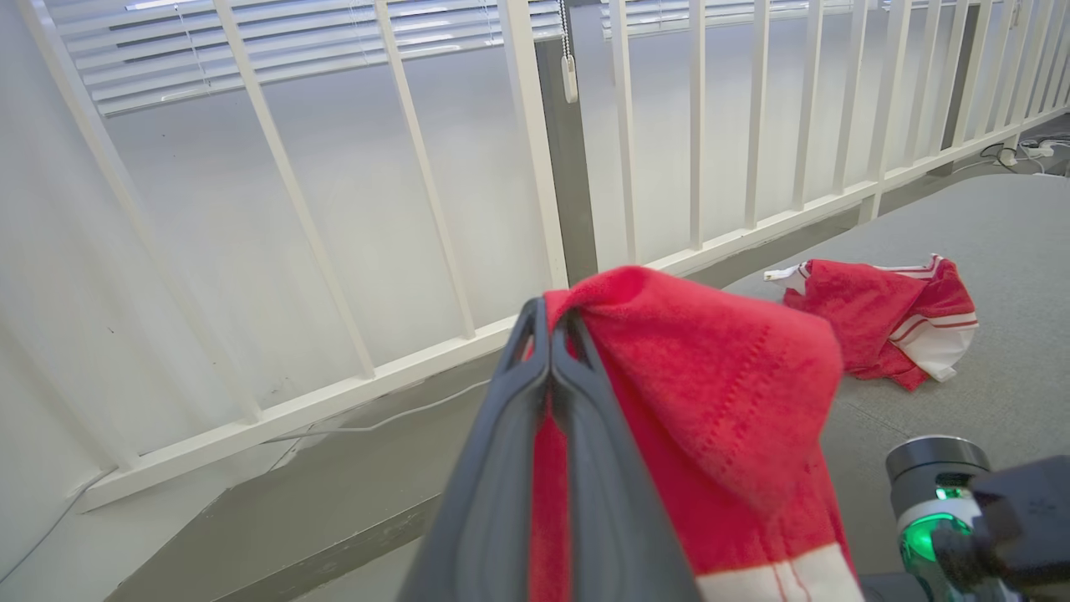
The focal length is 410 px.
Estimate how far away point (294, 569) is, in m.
0.635
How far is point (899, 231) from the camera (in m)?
0.713
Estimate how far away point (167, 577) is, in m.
0.636
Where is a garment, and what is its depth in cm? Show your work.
Pixel: (897, 310)
Edges: (870, 266), (875, 378)
Size in pixels = √((875 - 870)² + (378 - 266)²) = 112 px
Physical size ≈ 12.5 cm
Distance = focal length × physical size / size in pixels = 410 × 12.5 / 112 = 45.8 cm
